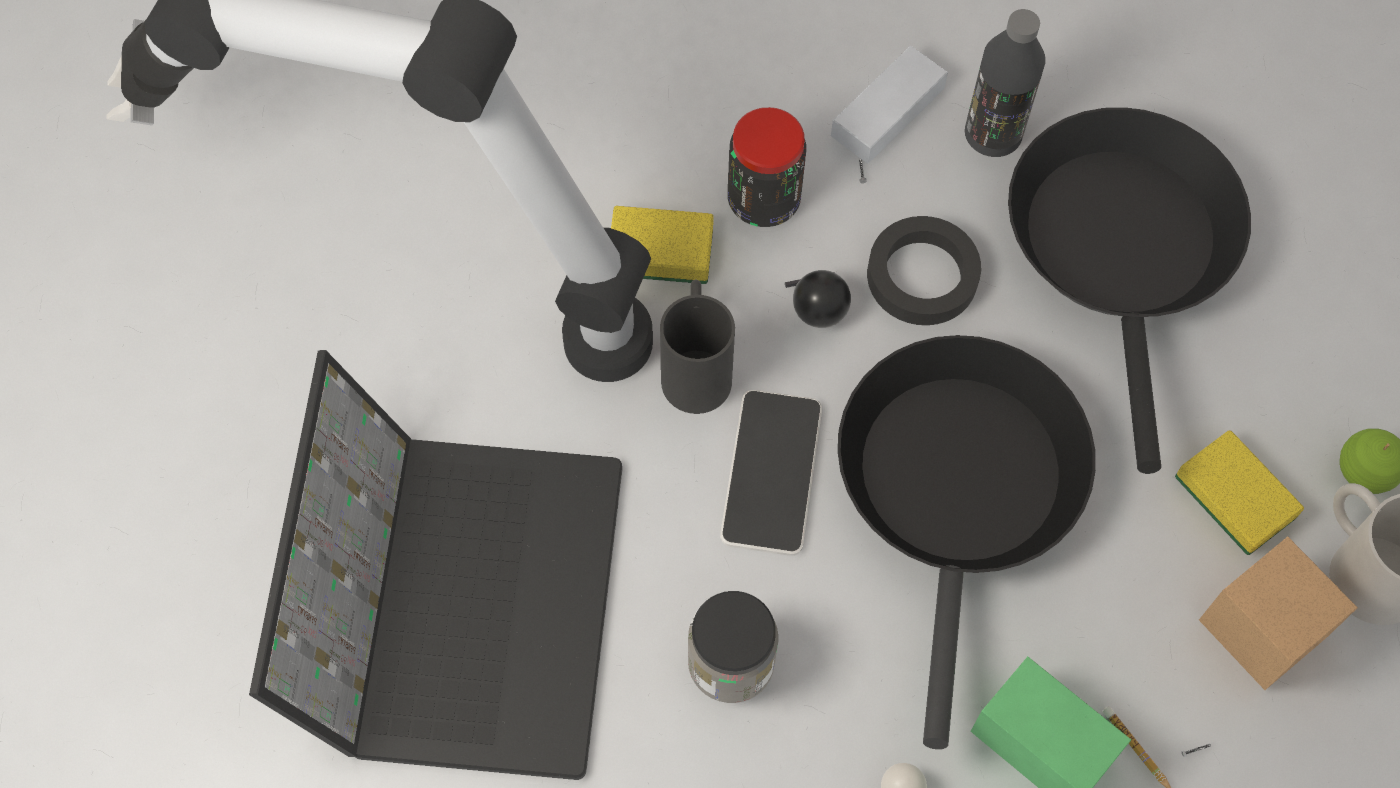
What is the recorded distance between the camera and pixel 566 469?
1750 millimetres

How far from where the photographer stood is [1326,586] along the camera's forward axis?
1632 millimetres

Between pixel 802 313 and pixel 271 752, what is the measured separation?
25.13 inches

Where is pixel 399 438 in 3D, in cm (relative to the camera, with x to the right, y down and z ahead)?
(-28.1, 4.2, 173.7)

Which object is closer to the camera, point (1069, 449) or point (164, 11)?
point (164, 11)

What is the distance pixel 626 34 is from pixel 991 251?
45.4cm

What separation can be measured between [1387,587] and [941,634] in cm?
39.3

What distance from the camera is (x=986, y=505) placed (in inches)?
68.80

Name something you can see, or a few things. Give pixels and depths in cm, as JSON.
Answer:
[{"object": "mug", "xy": [1362, 559], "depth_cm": 164.4}]

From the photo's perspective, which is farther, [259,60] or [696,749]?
[259,60]

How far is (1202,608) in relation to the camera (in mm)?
1711

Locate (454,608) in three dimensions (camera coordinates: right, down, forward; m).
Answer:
(-0.223, 0.195, 1.690)

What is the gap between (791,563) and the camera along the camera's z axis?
172.6 cm

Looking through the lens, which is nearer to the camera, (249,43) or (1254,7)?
(249,43)

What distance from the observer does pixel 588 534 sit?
1.72m

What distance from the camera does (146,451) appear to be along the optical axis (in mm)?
1767

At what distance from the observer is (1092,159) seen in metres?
1.91

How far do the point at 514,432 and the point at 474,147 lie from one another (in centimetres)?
32.5
